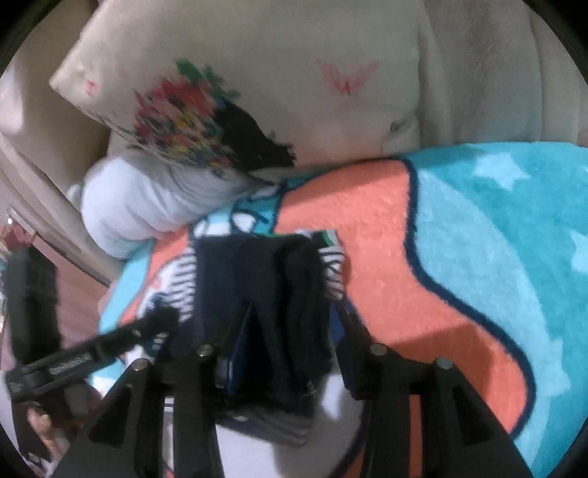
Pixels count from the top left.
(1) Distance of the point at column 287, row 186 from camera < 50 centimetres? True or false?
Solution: true
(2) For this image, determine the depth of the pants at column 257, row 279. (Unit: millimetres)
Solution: 117 millimetres
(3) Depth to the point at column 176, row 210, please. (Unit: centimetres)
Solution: 28.6 centimetres
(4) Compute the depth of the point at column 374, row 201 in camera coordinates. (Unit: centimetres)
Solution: 17.9 centimetres
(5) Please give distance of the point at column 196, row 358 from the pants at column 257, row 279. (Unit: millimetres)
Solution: 54 millimetres
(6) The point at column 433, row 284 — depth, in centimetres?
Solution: 12.3 centimetres
